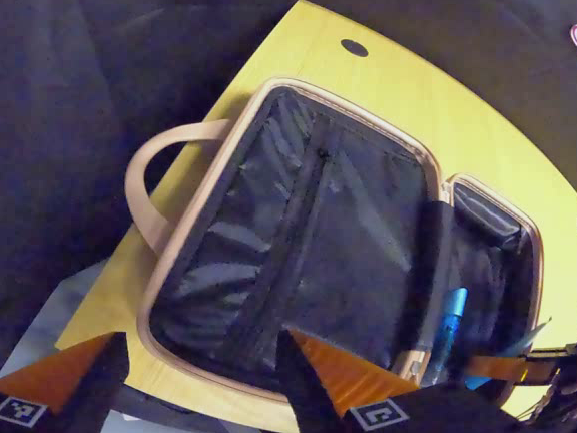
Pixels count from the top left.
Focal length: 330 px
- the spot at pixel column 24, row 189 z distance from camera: 445 mm
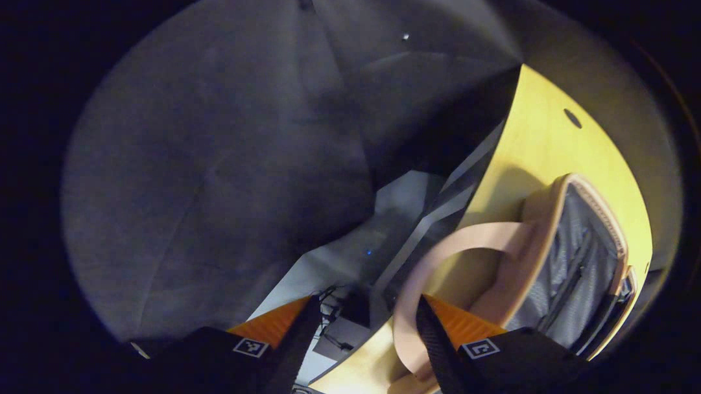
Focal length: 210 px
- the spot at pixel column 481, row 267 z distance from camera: 159 mm
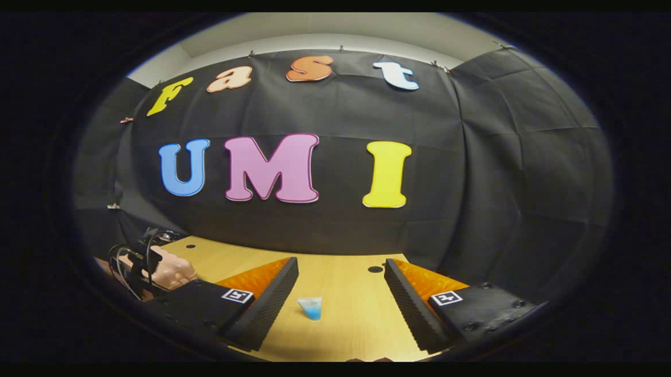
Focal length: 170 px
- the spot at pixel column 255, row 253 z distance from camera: 647 mm
